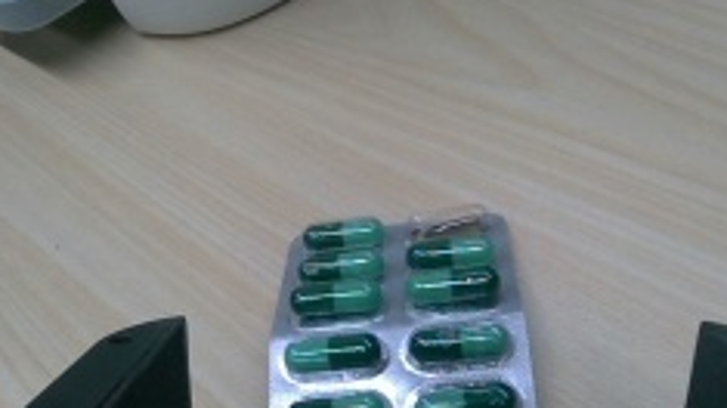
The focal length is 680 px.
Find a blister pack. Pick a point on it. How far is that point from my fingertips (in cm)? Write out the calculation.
Where the fingertips would meet: at (423, 344), depth ≈ 11.2 cm
Blister pack: at (406, 378), depth ≈ 14.4 cm
Ahead = object depth − fingertip depth = 14.4 − 11.2 = 3.2 cm
Right of the fingertips ≈ -0.1 cm
Down from the fingertips ≈ 0.9 cm
Total distance = √(ahead² + right² + down²) = √(3.2² + (-0.1)² + 0.9²) = 3.3 cm
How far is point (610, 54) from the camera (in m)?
0.20
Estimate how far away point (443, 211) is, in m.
0.18
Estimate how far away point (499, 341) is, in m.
0.14
